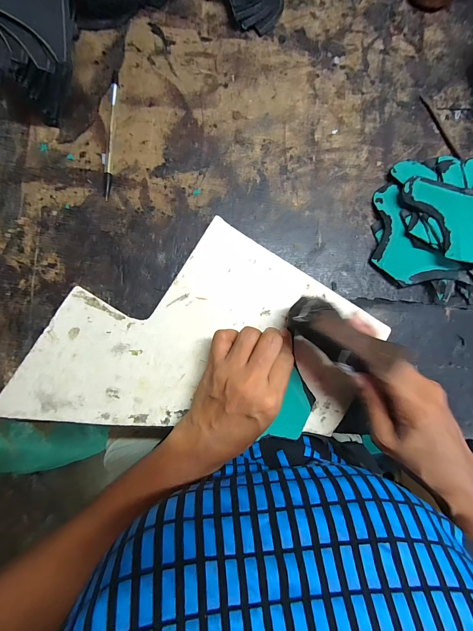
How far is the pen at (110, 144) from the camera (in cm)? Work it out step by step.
Opposite edges: (114, 72), (105, 199)
True span across the view ≈ 14.0 cm
Span in pixels = sqrt((114 - 105)^2 + (199 - 72)^2) = 127 px
Focal length ≈ 280 px
Depth = focal length * true span / span in pixels = 280 * 14.0 / 127 = 30.9 cm
